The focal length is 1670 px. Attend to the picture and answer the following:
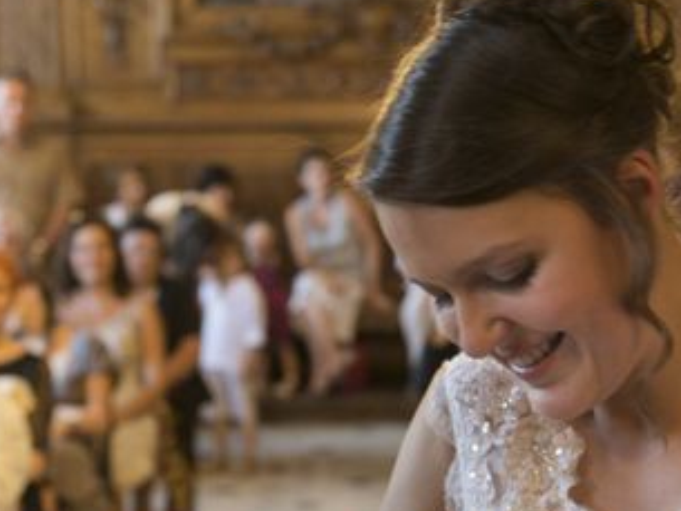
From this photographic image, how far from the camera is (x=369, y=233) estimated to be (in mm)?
12229

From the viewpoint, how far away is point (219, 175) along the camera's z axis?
12455 mm

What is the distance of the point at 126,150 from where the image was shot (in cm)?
1373

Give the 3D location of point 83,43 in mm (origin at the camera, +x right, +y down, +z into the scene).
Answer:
(-2124, -1757, 13803)

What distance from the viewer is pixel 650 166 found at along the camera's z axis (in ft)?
5.99

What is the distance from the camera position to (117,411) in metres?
7.03

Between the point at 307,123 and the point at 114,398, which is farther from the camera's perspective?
the point at 307,123

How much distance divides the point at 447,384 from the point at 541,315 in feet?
1.31

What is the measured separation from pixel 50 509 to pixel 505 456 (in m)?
4.17

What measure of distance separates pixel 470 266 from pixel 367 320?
10581mm

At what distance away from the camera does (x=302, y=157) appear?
512 inches

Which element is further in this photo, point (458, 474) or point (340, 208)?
point (340, 208)

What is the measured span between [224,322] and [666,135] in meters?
8.31

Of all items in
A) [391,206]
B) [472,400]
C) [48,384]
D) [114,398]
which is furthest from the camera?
[114,398]

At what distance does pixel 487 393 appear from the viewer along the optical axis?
2080 millimetres

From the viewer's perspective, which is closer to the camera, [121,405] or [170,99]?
[121,405]

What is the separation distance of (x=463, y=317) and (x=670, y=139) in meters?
0.35

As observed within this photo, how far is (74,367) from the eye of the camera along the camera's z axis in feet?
22.6

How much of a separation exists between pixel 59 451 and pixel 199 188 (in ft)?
20.8

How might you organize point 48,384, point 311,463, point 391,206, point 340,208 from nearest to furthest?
point 391,206 → point 48,384 → point 311,463 → point 340,208

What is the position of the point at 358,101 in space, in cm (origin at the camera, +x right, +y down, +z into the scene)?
(14, -124, 1360)

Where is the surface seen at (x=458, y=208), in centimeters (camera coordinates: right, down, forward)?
(12, -5, 172)

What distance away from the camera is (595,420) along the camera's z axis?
2.05 metres
